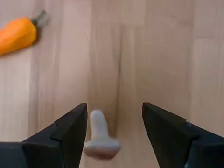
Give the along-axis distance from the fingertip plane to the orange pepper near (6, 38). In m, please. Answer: 0.015 metres
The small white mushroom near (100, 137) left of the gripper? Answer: Yep
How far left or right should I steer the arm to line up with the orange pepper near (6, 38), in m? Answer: Left 0.077 metres
